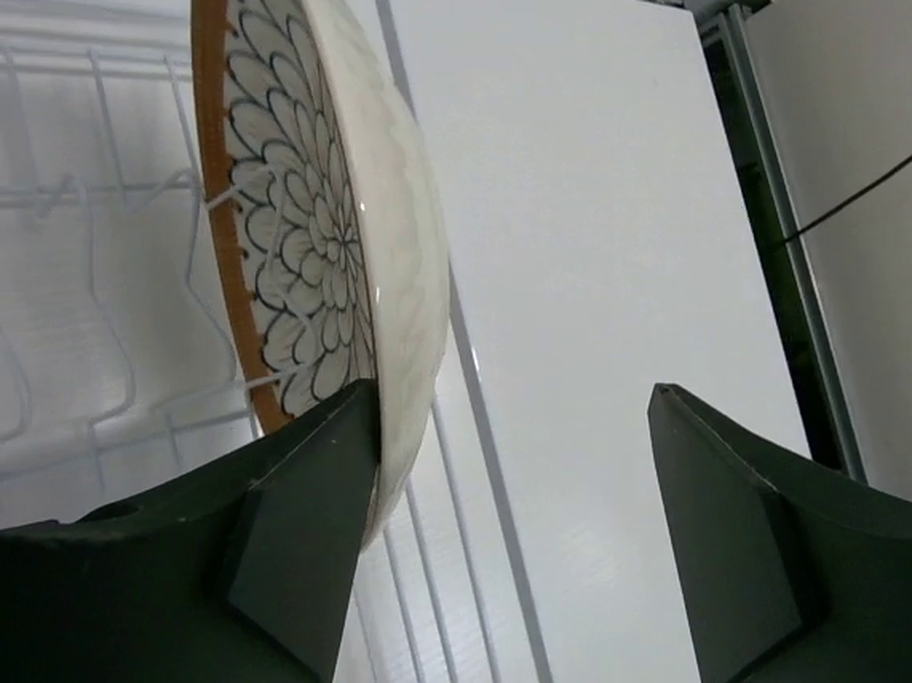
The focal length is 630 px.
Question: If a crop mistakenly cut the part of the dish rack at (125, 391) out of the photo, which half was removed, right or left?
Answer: left

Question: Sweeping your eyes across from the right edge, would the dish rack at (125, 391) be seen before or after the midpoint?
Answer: after

